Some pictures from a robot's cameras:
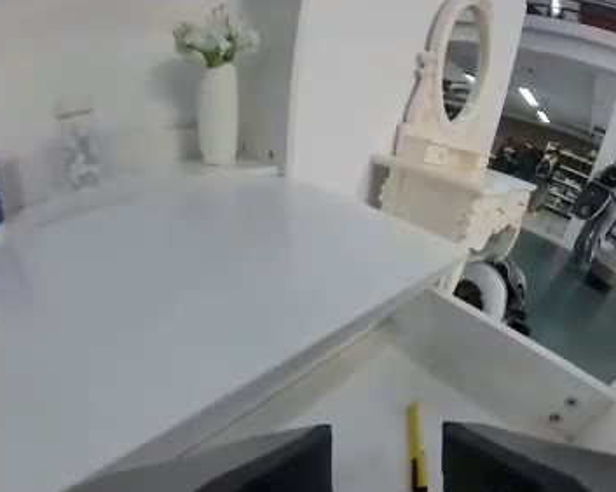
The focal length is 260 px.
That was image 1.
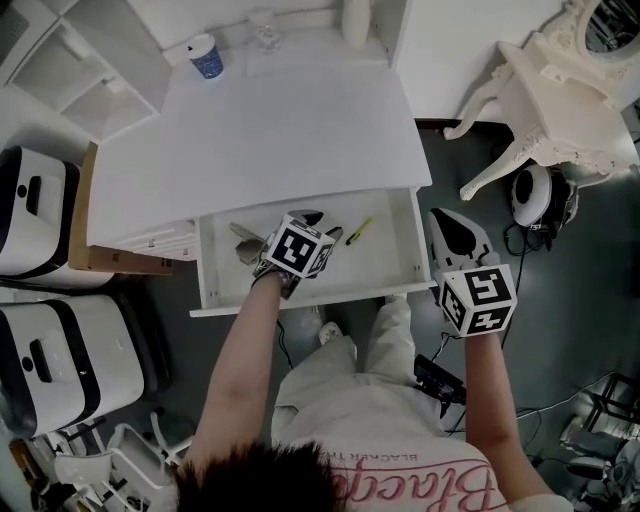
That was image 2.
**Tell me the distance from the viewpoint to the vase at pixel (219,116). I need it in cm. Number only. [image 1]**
49.4

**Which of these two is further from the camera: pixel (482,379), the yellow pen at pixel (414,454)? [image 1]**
pixel (482,379)

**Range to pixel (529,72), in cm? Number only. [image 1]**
283.7

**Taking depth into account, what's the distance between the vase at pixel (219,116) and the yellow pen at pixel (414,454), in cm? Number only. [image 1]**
59.2

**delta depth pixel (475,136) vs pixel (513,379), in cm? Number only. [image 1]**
116.8

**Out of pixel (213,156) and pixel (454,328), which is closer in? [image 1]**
pixel (454,328)

